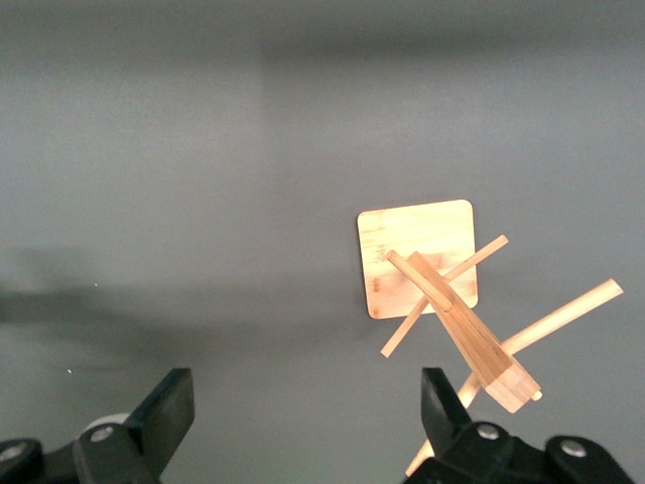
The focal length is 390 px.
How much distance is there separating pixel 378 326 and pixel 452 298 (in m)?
0.248

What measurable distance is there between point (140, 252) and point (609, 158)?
688mm

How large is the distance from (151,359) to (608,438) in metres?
0.735

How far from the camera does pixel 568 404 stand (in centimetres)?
60.6

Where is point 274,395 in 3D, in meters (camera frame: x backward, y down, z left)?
(-0.619, 0.242, 0.081)

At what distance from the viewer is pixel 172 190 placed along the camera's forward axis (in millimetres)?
567

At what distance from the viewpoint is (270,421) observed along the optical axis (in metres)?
0.628

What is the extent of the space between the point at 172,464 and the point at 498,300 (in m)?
0.592

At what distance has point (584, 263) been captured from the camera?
56.6cm

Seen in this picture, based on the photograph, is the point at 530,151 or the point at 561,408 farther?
the point at 561,408

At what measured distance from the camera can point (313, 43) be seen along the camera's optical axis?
525mm

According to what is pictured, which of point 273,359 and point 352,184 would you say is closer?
point 352,184

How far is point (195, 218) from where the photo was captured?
0.573 meters

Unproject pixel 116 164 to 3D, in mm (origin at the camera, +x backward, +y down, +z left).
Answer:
(-563, -114, 304)

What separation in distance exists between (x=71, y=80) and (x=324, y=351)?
21.14 inches

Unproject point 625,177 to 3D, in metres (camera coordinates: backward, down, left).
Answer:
(-0.542, -0.092, -0.421)

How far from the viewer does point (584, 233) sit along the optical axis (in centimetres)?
55.8

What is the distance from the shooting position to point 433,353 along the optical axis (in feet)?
1.962

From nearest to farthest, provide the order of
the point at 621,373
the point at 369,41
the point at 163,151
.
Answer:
1. the point at 369,41
2. the point at 163,151
3. the point at 621,373

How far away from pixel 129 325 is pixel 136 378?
0.298 ft

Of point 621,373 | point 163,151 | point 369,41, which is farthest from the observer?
point 621,373

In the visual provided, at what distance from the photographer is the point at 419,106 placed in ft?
1.755
